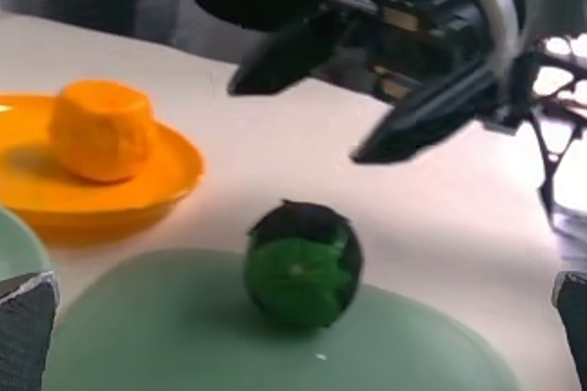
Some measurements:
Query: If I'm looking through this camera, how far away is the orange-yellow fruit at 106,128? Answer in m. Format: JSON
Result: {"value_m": 0.43}
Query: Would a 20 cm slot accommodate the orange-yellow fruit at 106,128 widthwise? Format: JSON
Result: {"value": true}
